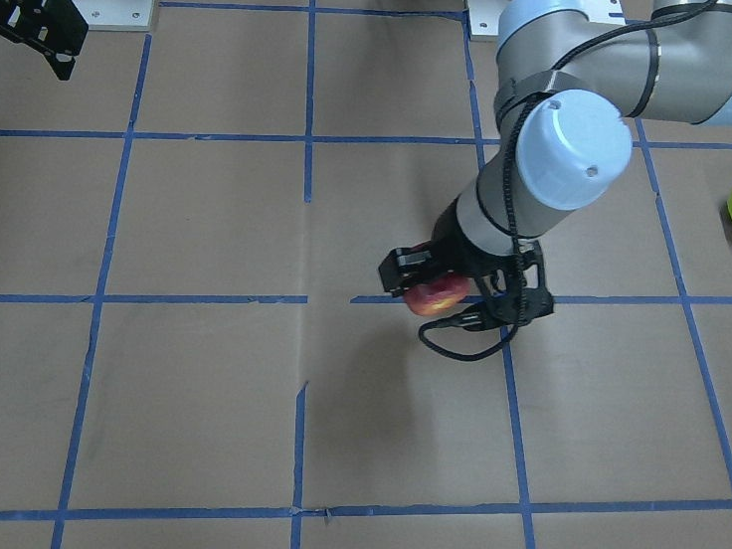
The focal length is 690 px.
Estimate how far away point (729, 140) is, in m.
1.000
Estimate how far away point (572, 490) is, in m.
0.759
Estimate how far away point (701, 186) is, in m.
0.963
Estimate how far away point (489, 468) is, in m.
0.768
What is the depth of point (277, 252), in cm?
88.6
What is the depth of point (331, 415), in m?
0.789
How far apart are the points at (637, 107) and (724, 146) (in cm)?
52.7
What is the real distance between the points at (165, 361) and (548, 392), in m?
0.447
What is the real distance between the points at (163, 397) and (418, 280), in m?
0.330
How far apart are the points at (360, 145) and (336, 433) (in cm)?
38.9
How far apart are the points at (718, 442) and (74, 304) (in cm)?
77.2
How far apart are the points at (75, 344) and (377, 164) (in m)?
0.441
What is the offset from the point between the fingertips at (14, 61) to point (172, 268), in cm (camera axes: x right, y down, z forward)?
5.3, 20.3, 28.9
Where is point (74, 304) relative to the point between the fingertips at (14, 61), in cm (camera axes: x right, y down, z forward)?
-5.7, 24.4, 25.8
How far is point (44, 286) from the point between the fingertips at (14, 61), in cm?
36.0
